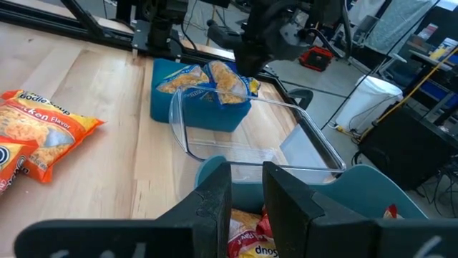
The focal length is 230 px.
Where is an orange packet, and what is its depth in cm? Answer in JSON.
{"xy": [37, 120], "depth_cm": 27.5}
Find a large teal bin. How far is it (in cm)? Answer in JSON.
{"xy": [365, 190], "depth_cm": 31.6}
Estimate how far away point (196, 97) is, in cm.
39.2
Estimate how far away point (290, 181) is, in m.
0.08
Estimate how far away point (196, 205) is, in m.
0.07
